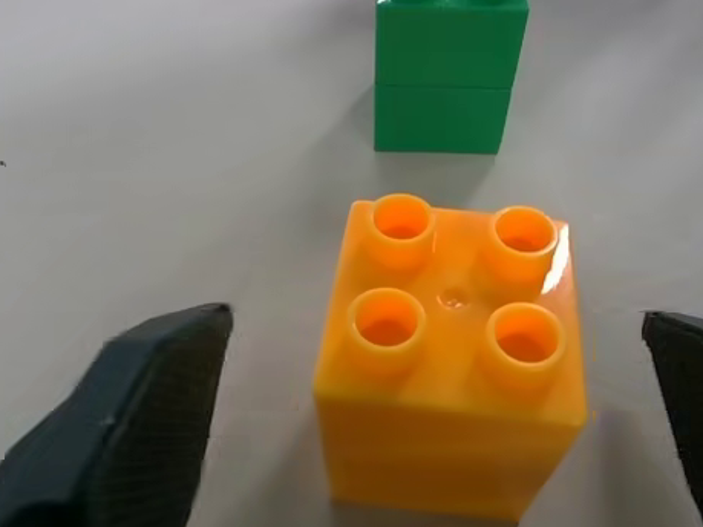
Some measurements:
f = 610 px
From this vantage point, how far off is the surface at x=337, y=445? 8 centimetres.
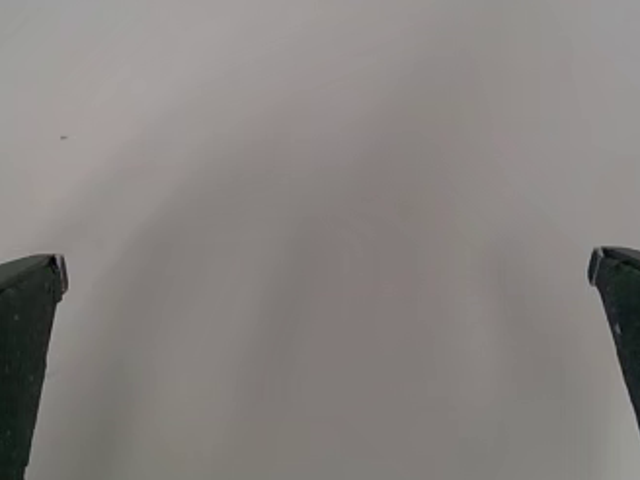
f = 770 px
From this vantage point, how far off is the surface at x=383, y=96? 21 centimetres.
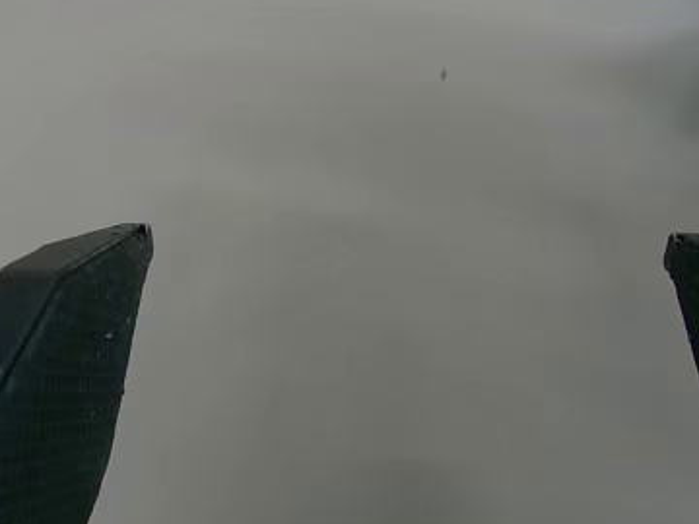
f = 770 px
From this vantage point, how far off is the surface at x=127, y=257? 9 centimetres.
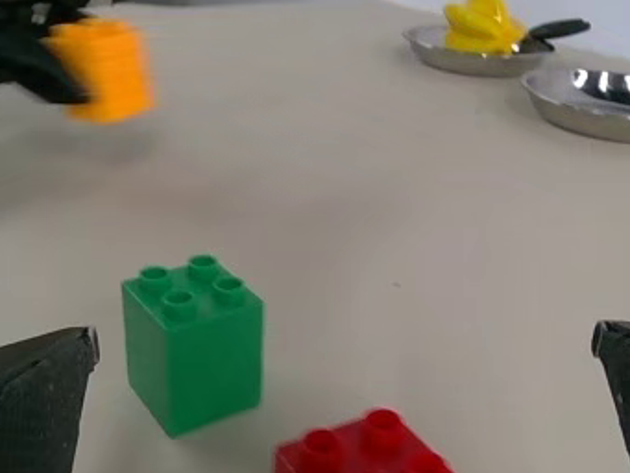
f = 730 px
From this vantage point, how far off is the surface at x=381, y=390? 24 centimetres.
